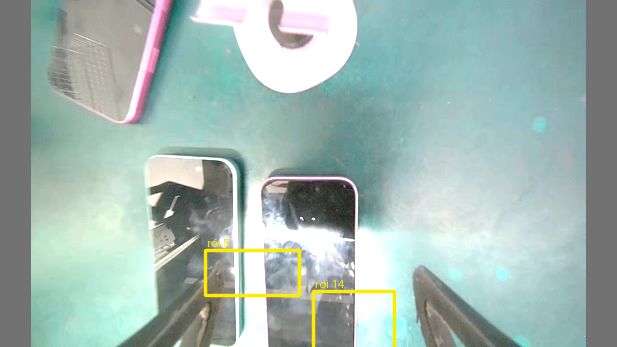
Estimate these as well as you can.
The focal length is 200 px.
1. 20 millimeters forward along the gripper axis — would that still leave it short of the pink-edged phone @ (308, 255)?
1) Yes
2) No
1)
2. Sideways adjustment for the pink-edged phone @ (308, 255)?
5 millimeters left
